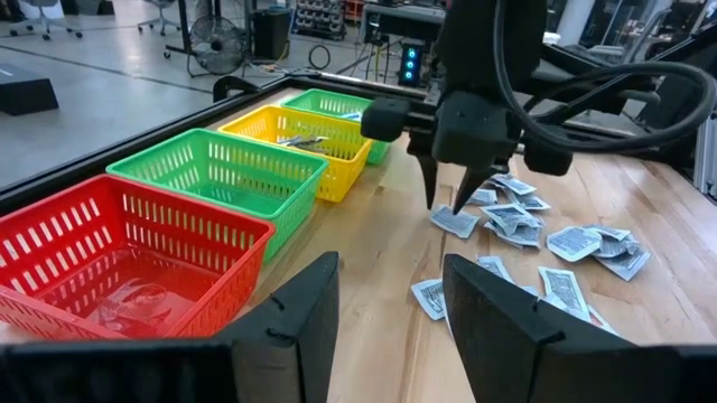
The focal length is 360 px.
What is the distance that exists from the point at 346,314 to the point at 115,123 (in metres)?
2.989

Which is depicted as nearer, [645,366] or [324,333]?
[645,366]

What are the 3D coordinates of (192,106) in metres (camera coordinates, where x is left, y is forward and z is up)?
(1.415, 3.010, 0.818)

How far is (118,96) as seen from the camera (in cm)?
301.1

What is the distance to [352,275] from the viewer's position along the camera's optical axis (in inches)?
11.89

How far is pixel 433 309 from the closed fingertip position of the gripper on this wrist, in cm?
18.3

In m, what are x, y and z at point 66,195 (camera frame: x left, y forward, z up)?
(0.210, 0.255, 0.007)

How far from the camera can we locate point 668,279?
35.4 centimetres

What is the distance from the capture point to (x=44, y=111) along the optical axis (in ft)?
8.653

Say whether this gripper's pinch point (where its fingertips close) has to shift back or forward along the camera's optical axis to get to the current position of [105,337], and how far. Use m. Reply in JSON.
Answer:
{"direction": "forward", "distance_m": 0.066}

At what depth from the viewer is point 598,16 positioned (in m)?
4.202

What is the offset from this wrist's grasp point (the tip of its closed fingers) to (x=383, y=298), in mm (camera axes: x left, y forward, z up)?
(-7, 175, -54)

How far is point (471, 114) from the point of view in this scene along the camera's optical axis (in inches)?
10.11

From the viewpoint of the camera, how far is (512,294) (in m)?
0.077

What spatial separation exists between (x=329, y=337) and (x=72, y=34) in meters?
6.275

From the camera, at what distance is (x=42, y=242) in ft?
0.793

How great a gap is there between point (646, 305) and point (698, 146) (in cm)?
45.6

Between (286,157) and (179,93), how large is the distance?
3.434 meters

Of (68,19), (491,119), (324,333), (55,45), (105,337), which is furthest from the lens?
(68,19)

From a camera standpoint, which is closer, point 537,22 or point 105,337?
point 105,337

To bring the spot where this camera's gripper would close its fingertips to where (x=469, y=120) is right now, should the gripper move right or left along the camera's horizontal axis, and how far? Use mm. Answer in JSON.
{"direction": "right", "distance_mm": 66}

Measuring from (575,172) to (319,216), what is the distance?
42.6 cm

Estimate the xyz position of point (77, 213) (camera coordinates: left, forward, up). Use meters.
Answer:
(0.208, 0.263, -0.006)

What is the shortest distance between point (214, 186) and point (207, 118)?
0.690 ft

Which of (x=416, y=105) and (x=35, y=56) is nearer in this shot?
(x=416, y=105)

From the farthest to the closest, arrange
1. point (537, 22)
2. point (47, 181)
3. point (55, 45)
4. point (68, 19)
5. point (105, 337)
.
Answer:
point (68, 19) → point (55, 45) → point (47, 181) → point (537, 22) → point (105, 337)

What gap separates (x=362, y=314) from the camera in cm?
26.9
